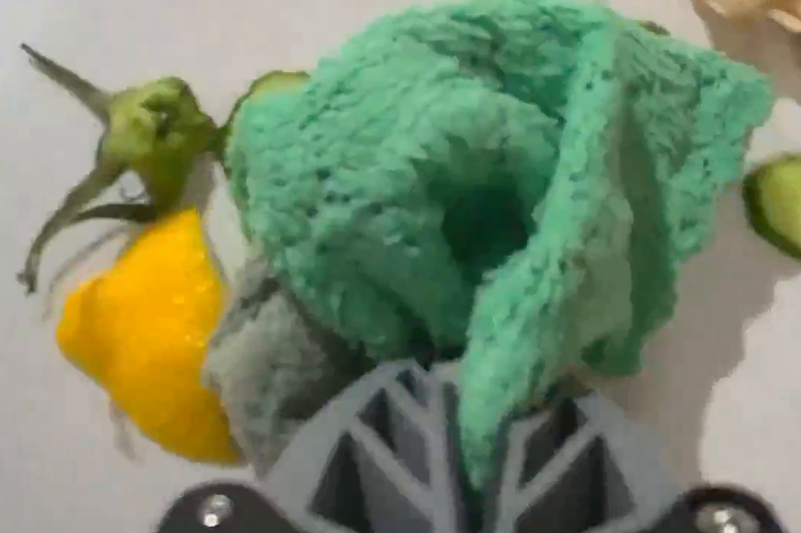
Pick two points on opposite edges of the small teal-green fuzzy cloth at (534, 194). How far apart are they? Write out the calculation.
Real size ≈ 6.8 cm
Opposite edges: (373, 23), (659, 325)
Size in the image = sqrt((659 - 373)^2 + (325 - 23)^2) = 416 px
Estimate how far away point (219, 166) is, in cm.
13.0
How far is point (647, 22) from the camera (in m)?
0.18
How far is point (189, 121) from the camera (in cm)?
12.7
